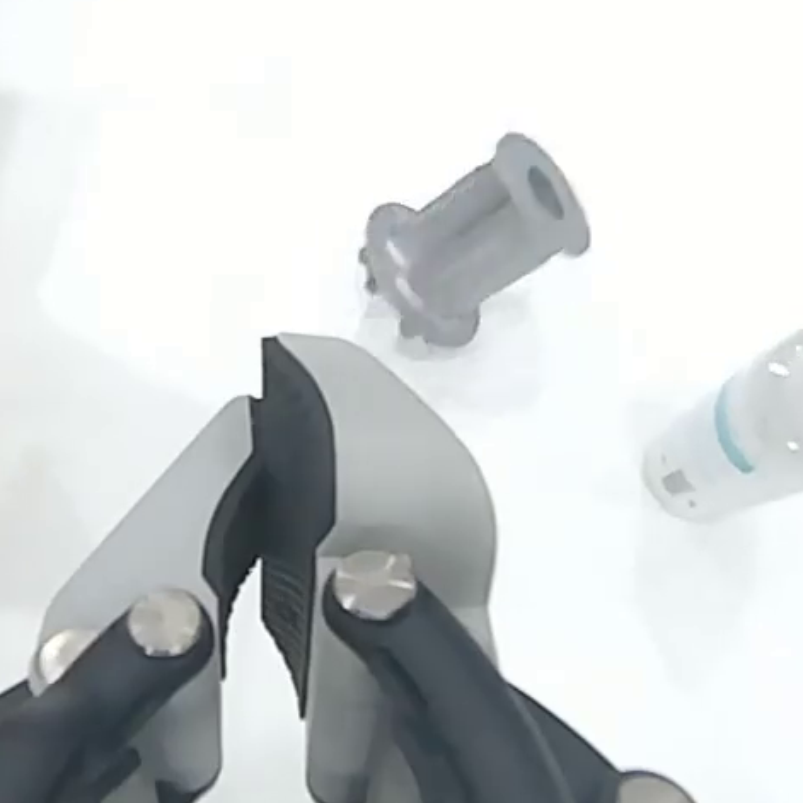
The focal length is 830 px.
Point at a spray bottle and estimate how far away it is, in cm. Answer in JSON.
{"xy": [800, 423], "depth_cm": 20.1}
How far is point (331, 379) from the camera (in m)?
0.108
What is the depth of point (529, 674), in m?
0.290
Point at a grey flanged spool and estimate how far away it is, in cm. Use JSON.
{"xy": [476, 253], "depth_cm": 27.3}
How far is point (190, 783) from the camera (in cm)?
9.1
